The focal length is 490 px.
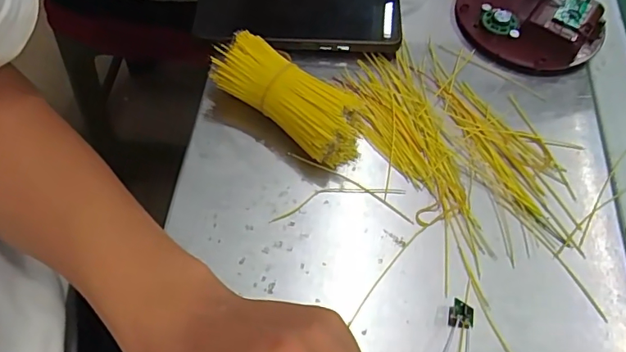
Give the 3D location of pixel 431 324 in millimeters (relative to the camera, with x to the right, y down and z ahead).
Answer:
(70, 88, 290)

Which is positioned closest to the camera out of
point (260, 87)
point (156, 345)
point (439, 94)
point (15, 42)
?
point (156, 345)

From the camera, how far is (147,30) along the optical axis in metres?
0.828

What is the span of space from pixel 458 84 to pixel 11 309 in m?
0.351

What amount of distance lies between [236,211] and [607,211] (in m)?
0.249

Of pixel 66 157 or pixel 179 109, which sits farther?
pixel 179 109

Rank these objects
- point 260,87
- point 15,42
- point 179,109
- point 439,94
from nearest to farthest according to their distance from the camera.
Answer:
point 15,42
point 260,87
point 439,94
point 179,109

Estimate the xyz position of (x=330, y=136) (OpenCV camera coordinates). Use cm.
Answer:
(1.1, -2.5, 31.2)

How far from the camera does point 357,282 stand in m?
0.298

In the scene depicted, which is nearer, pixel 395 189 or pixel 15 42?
pixel 15 42

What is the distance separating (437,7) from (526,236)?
26.3cm

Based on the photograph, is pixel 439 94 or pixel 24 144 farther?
pixel 439 94

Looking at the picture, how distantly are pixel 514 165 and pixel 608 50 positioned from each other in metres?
0.148

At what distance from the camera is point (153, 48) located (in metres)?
0.851

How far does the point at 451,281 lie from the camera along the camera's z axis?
0.986ft

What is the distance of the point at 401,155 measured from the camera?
342 millimetres

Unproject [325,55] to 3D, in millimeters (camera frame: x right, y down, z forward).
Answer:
(10, -96, 391)

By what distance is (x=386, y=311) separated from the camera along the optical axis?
0.291 metres

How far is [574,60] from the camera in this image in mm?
388

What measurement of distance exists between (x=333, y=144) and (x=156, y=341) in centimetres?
15.6

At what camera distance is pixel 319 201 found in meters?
0.325

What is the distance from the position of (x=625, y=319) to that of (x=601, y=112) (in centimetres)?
15.9

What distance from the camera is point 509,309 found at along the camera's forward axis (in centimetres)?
29.3
